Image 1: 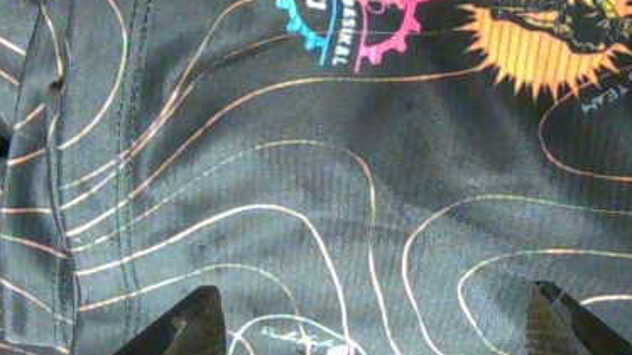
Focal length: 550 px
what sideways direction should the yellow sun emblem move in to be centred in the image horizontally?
left

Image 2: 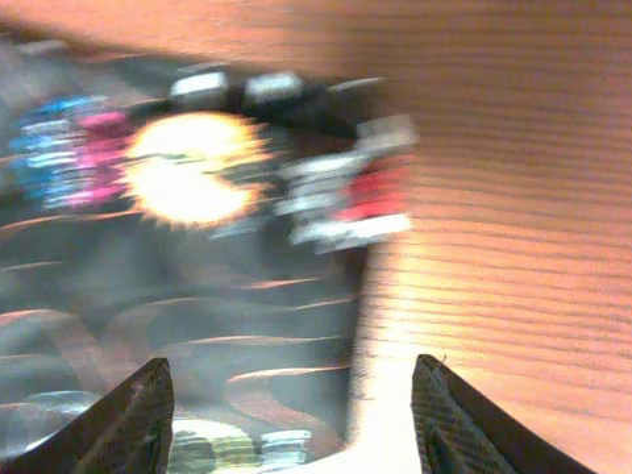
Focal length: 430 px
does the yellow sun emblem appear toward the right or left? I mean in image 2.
left

